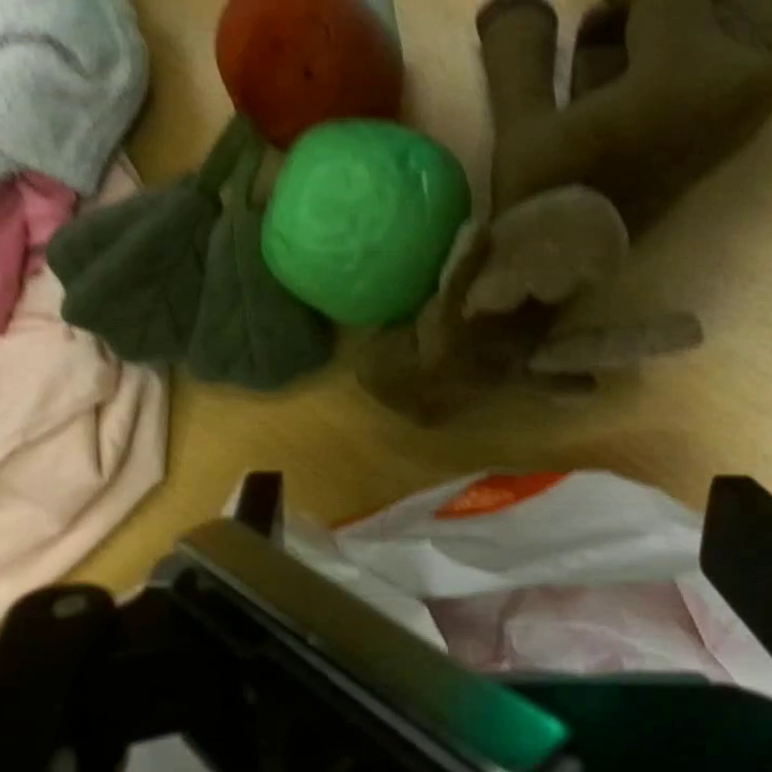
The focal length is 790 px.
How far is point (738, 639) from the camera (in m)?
0.284
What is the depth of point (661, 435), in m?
0.315
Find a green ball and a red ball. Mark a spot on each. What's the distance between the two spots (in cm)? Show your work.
Green ball: at (367, 216), depth ≈ 27.5 cm
Red ball: at (309, 55), depth ≈ 30.9 cm
Gap across the image ≈ 7.4 cm
Depth gap = 30.9 − 27.5 = 3.4 cm
Distance = √(gap across the image² + depth gap²) = √(7.4² + 3.4²) = 8.1 cm
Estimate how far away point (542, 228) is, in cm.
25.8
